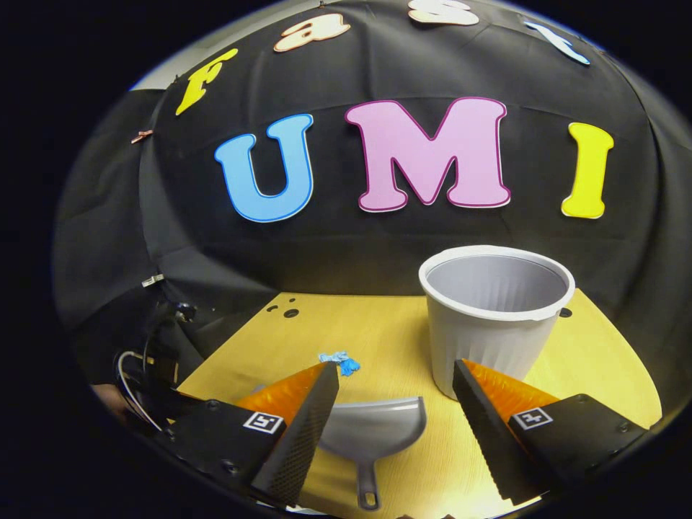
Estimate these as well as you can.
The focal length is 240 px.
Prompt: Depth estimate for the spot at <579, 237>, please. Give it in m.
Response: 0.391 m

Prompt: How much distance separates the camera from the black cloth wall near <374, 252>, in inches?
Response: 25.8 in

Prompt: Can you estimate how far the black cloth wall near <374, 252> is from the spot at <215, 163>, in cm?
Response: 69.8 cm

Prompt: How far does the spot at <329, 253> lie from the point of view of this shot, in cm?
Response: 70.9 cm

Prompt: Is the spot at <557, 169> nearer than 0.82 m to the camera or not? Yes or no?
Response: Yes

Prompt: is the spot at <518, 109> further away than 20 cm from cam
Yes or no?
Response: Yes

